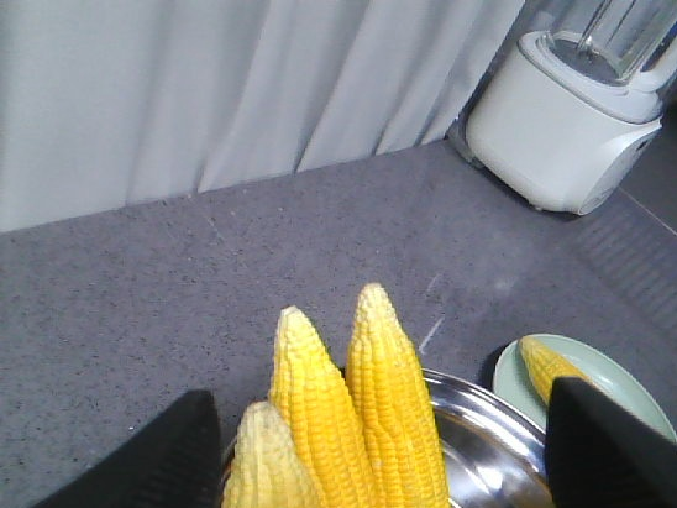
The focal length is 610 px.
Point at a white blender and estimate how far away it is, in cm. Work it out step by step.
Pixel: (566, 116)
Endpoints: (527, 35), (660, 123)
Apparent size = √((660 - 527)² + (123 - 35)²) = 159 px
Physical size ≈ 20.3 cm
Distance from the camera = focal length × physical size / apparent size = 610 × 20.3 / 159 = 77.9 cm
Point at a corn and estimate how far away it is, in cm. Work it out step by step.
Pixel: (386, 380)
Endpoints: (367, 449), (436, 431)
Apparent size = √((436 - 367)² + (449 - 431)²) = 71 px
Physical size ≈ 4.0 cm
Distance from the camera = focal length × physical size / apparent size = 610 × 4.0 / 71 = 34.4 cm
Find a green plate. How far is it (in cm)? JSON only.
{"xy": [610, 377], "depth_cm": 62.9}
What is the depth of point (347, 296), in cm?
60.3
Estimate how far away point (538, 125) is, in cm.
76.4
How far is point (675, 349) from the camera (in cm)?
76.3
